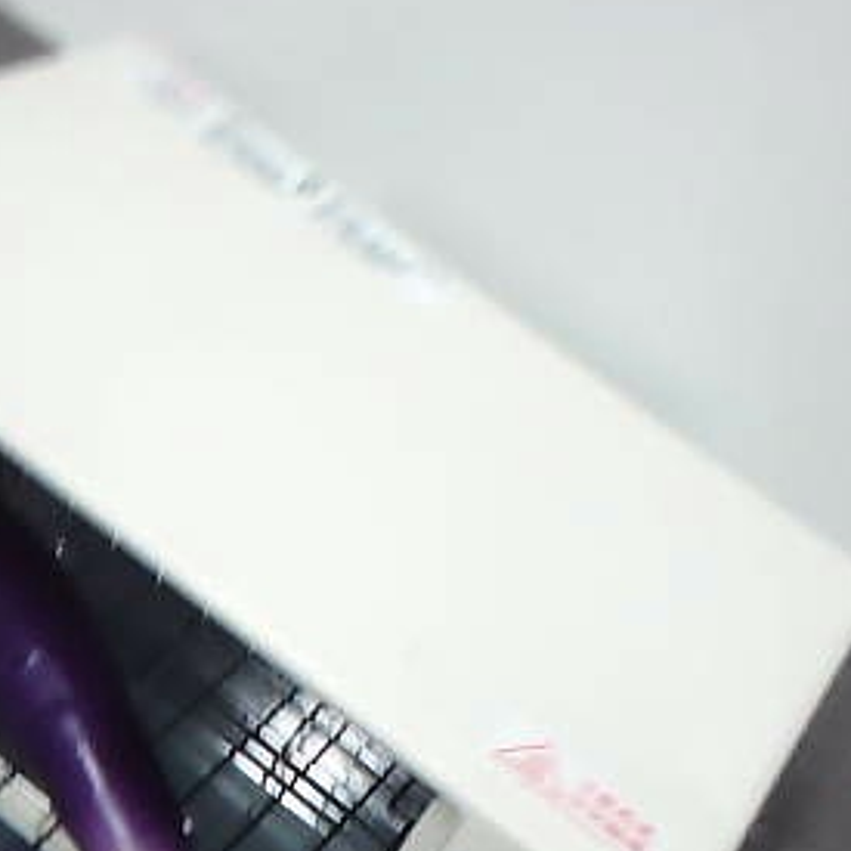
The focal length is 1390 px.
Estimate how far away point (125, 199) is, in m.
0.488
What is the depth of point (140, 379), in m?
0.424
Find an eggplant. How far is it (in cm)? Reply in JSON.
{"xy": [51, 685], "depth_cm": 46.6}
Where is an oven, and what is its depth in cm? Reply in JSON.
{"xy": [311, 425], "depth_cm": 43.9}
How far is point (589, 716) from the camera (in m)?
0.396
